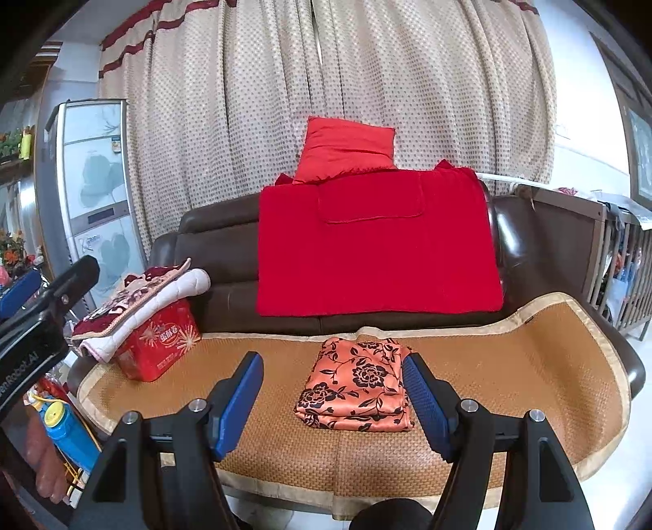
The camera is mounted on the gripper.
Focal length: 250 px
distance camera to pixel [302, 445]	18.0 inches
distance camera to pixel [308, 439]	18.6 inches
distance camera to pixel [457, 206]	33.6 inches
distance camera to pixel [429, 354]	26.6 inches
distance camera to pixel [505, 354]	23.5 inches
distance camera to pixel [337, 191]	36.9 inches
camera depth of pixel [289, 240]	37.4 inches
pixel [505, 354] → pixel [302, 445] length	24.0 inches
